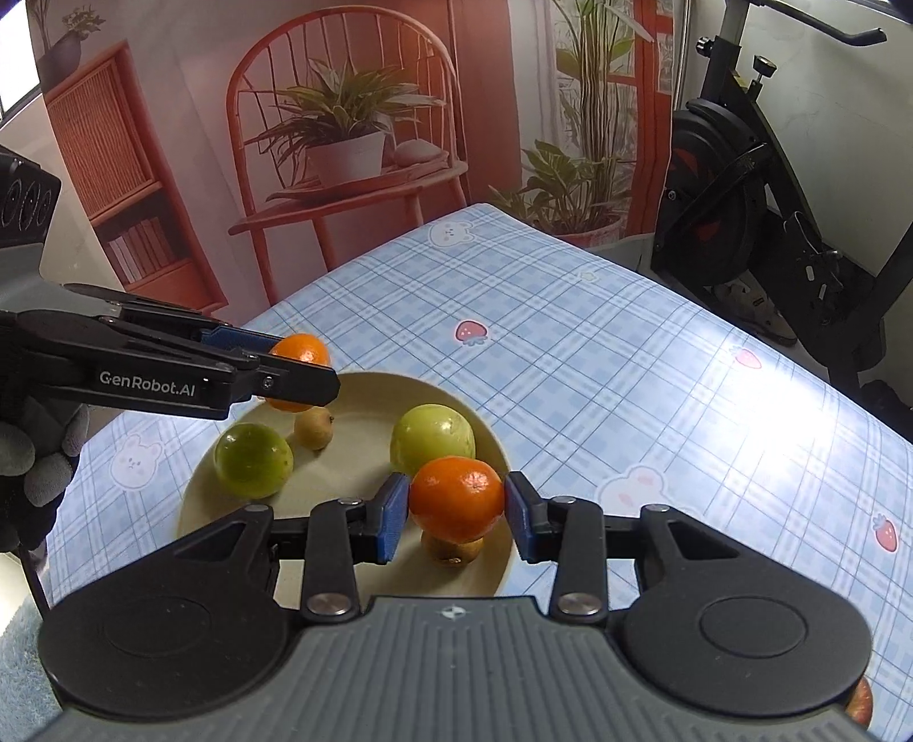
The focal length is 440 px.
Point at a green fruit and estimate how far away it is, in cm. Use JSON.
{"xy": [429, 431], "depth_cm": 21.2}
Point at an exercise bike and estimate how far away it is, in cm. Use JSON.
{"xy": [718, 228], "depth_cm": 89.7}
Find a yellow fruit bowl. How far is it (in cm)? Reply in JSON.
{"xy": [366, 410], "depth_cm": 28.5}
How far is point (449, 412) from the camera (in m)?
0.225
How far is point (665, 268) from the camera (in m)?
1.121
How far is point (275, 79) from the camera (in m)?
0.581
